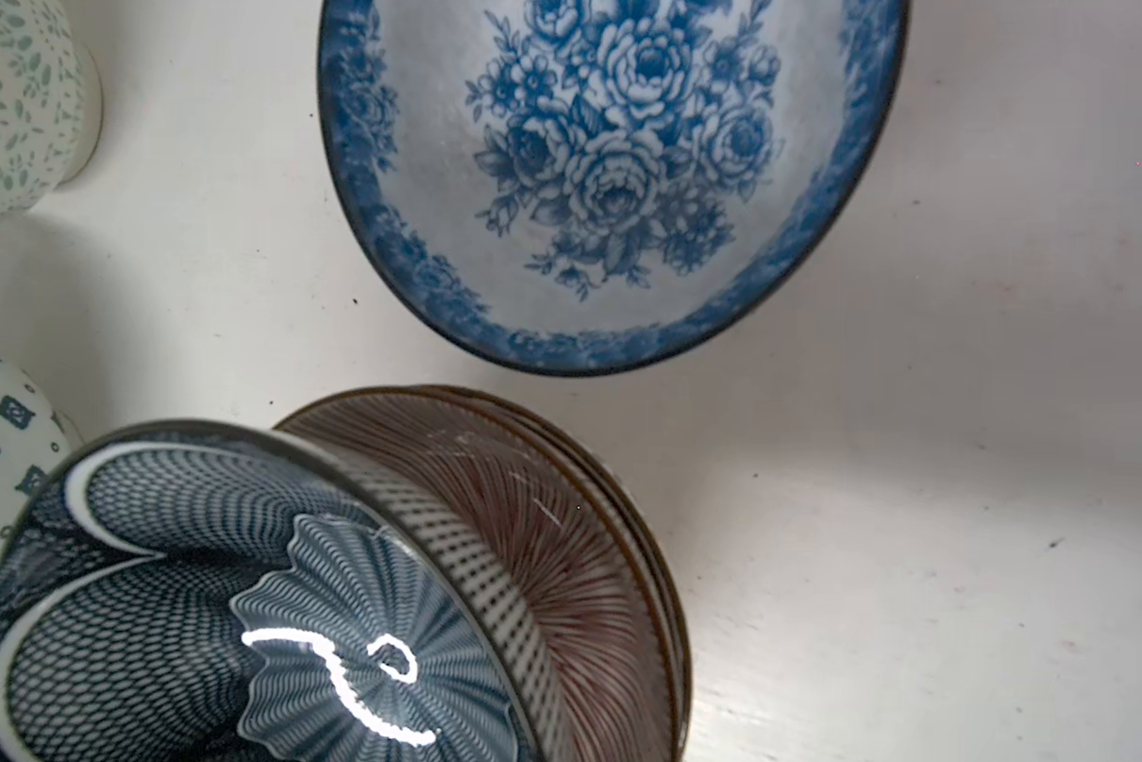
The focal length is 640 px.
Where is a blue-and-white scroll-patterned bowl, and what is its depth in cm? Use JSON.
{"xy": [608, 73], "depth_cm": 16.4}
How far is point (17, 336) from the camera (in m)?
0.260
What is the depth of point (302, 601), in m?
0.144
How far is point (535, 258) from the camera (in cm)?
16.5
